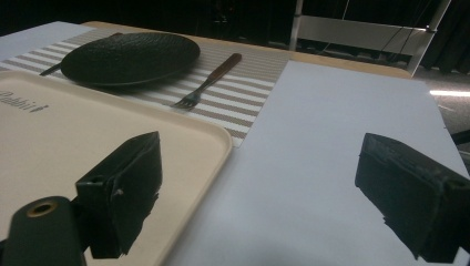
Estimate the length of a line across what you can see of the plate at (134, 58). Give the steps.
Actual size ≈ 20.4 cm
Edges: (61, 65), (199, 53)
Size in pixels = √((199 − 61)² + (65 − 53)²) = 139 px
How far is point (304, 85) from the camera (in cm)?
35.5
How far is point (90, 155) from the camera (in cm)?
23.7
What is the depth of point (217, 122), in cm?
28.5
